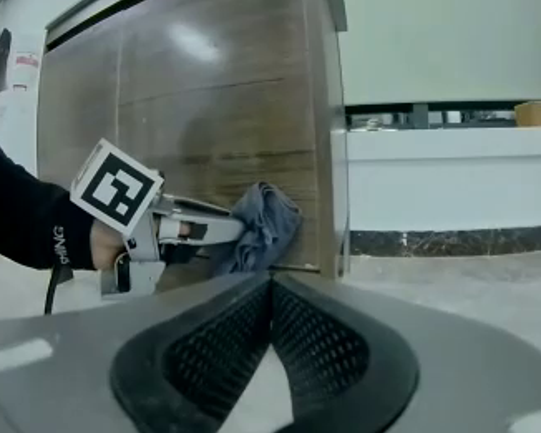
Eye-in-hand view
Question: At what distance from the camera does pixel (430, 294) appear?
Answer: 0.582 m

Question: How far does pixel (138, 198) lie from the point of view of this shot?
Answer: 0.215 m

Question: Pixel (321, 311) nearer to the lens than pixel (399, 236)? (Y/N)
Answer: Y

